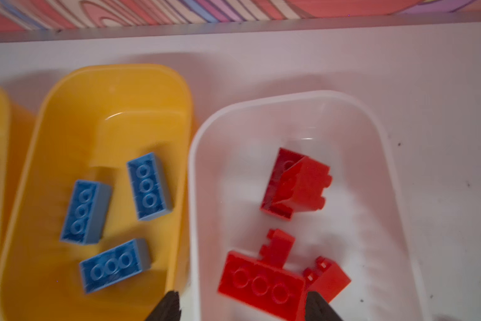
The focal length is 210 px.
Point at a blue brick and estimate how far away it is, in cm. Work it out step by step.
Position in the image: (121, 262)
Opposite edges: (108, 250), (121, 280)
Size in pixels = sqrt((121 - 108)^2 + (280 - 250)^2) = 33 px
True size: about 3.2 cm
Distance = focal length * true size / size in pixels = 210 * 3.2 / 33 = 20.4 cm
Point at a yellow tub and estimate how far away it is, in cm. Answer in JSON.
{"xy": [115, 114], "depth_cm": 27.1}
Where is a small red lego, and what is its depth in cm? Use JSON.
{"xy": [266, 287], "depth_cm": 16.7}
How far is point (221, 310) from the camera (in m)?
0.192
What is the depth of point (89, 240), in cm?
22.8
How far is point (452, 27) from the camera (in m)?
0.249
